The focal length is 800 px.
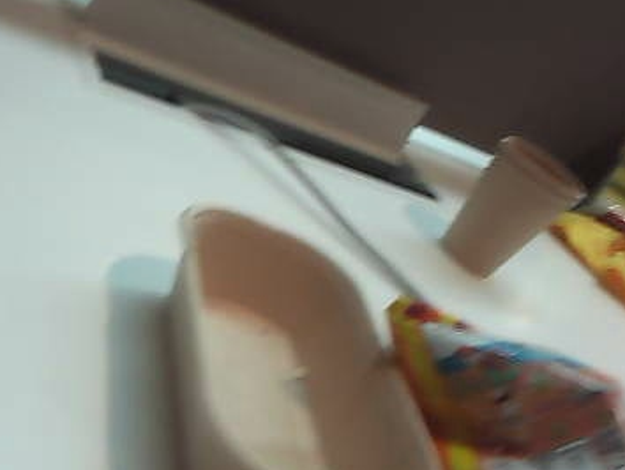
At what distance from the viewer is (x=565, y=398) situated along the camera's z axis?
36.9 centimetres

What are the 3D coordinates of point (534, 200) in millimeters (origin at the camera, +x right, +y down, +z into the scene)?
(175, -27, 663)

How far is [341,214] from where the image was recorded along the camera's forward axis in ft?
2.118

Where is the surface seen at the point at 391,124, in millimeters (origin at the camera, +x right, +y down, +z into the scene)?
(79, -113, 840)

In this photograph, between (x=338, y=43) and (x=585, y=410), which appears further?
(x=338, y=43)

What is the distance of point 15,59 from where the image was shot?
53.8cm

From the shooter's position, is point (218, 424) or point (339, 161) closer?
point (218, 424)

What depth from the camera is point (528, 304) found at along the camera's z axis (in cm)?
71.9

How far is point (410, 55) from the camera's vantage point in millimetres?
835

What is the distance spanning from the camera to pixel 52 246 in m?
0.393

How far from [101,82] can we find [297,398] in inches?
12.14

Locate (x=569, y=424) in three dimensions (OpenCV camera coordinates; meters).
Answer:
(0.112, 0.084, 0.365)

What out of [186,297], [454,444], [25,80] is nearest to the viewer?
[186,297]

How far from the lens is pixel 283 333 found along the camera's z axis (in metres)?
0.440

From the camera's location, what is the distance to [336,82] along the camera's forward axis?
0.783m

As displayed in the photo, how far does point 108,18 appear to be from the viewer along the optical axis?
65.6cm

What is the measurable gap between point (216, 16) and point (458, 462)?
465mm

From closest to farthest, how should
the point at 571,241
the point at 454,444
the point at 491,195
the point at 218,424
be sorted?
the point at 218,424
the point at 454,444
the point at 491,195
the point at 571,241

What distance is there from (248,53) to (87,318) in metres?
0.416

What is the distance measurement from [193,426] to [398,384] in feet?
0.375

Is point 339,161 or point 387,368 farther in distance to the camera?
point 339,161

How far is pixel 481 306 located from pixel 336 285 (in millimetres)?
251

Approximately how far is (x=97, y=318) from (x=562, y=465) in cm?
21.5
